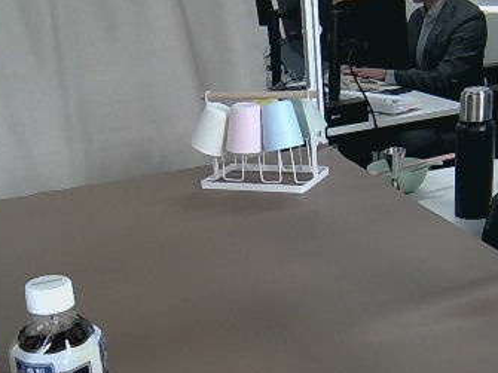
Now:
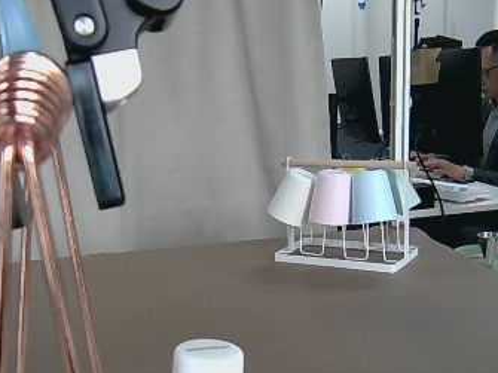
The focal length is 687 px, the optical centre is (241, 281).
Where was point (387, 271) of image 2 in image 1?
[297, 191]
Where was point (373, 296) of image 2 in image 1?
[279, 216]
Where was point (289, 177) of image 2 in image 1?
[206, 111]
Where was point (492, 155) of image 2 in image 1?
[425, 61]
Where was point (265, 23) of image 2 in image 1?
out of view
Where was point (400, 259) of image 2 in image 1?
[309, 179]
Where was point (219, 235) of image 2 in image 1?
[165, 162]
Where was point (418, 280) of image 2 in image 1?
[323, 198]
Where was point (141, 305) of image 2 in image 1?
[78, 238]
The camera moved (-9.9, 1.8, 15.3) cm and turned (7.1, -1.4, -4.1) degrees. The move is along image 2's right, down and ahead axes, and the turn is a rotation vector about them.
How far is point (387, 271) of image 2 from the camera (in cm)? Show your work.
In image 1: (297, 191)
Lens distortion: small
With the camera's turn undone = (297, 191) rotated by (-7.1, 1.4, 4.1) degrees = (317, 281)
Shift in x = 317 - 387 = -70 px
Pixels from centre = 317 - 241 = 76 px
Depth = (focal length × move right - pixels from centre × move ahead) / shift = (687 × (-9.9) - 76 × 15.3) / (-70) = (-6801.3 - 1162.8) / (-70) = -7964.1 / (-70) = 113.8 cm
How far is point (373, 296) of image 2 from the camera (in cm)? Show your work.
In image 1: (279, 216)
Lens distortion: small
With the camera's turn undone = (279, 216) rotated by (-7.1, 1.4, 4.1) degrees = (297, 305)
Shift in x = 297 - 373 = -76 px
Pixels from centre = 297 - 241 = 56 px
Depth = (focal length × move right - pixels from centre × move ahead) / shift = (687 × (-9.9) - 56 × 15.3) / (-76) = (-6801.3 - 856.8) / (-76) = -7658.1 / (-76) = 100.8 cm
